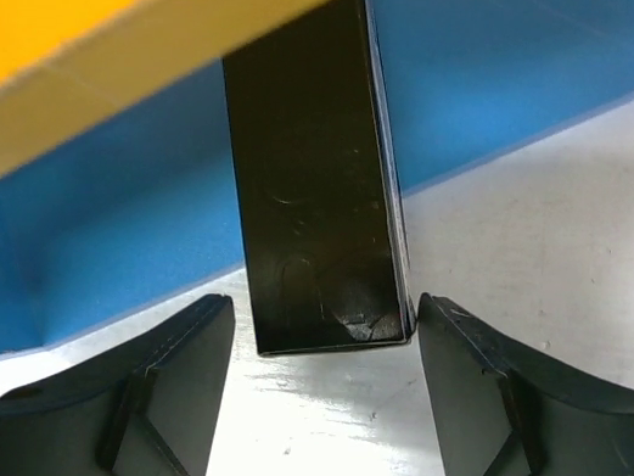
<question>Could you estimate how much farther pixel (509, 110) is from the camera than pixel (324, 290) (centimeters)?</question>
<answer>4.1</answer>
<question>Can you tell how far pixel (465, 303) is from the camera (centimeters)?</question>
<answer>16.5</answer>
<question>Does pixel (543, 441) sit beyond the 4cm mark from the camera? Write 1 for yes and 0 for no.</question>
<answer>1</answer>
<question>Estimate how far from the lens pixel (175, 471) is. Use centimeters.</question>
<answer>10.2</answer>
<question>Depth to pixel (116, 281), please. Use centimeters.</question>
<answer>19.4</answer>
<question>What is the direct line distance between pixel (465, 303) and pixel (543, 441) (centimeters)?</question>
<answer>10.1</answer>
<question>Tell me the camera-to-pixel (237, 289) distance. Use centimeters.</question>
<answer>18.8</answer>
